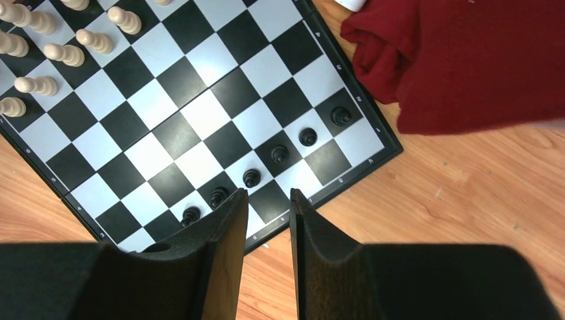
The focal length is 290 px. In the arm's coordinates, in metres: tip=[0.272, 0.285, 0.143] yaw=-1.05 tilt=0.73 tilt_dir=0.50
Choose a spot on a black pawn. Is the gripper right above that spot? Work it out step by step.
Black pawn: pixel (308, 136)
Going straight down, the gripper lands at: (271, 164)
Offset right in the image ≈ 0.032 m
Offset up in the image ≈ 0.025 m
Image right, in the arm's axes = (cos(yaw), sin(yaw)) = (cos(-1.05), sin(-1.05)) = (0.498, -0.867)
Image up, in the arm's axes = (-sin(yaw), cos(yaw)) = (0.867, 0.498)
Move = offset right × image right + offset up × image up = 0.032 × (0.498, -0.867) + 0.025 × (0.867, 0.498) = (0.038, -0.015) m
Goal = tip + move = (0.272, 0.285) + (0.038, -0.015) = (0.310, 0.270) m
Length of the move = √(0.038² + (-0.015)²) = 0.041 m
Lined up (within 0.02 m)? 0.041 ≥ 0.02, so no
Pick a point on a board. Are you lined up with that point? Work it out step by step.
Board: pixel (171, 115)
Going straight down, the gripper lands at: (271, 164)
Offset right in the image ≈ -0.086 m
Offset up in the image ≈ 0.043 m
Image right, in the arm's axes = (cos(yaw), sin(yaw)) = (cos(-1.05), sin(-1.05)) = (0.498, -0.867)
Image up, in the arm's axes = (-sin(yaw), cos(yaw)) = (0.867, 0.498)
Move = offset right × image right + offset up × image up = -0.086 × (0.498, -0.867) + 0.043 × (0.867, 0.498) = (-0.006, 0.096) m
Goal = tip + move = (0.272, 0.285) + (-0.006, 0.096) = (0.266, 0.381) m
Length of the move = √((-0.006)² + 0.096²) = 0.096 m
Lined up (within 0.02 m)? 0.096 ≥ 0.02, so no
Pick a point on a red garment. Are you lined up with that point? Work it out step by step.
Red garment: pixel (462, 58)
Going straight down, the gripper lands at: (271, 164)
Offset right in the image ≈ 0.081 m
Offset up in the image ≈ 0.065 m
Image right, in the arm's axes = (cos(yaw), sin(yaw)) = (cos(-1.05), sin(-1.05)) = (0.498, -0.867)
Image up, in the arm's axes = (-sin(yaw), cos(yaw)) = (0.867, 0.498)
Move = offset right × image right + offset up × image up = 0.081 × (0.498, -0.867) + 0.065 × (0.867, 0.498) = (0.097, -0.038) m
Goal = tip + move = (0.272, 0.285) + (0.097, -0.038) = (0.369, 0.247) m
Length of the move = √(0.097² + (-0.038)²) = 0.104 m
Lined up (within 0.02 m)? 0.104 ≥ 0.02, so no
